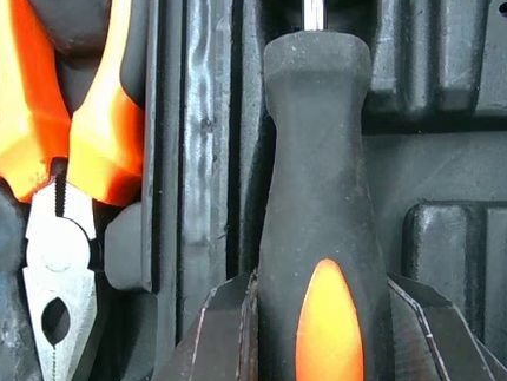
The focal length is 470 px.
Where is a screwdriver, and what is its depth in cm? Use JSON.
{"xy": [326, 320], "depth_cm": 7.6}
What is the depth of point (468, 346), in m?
0.066
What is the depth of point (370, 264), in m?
0.081
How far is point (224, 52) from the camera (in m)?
0.104
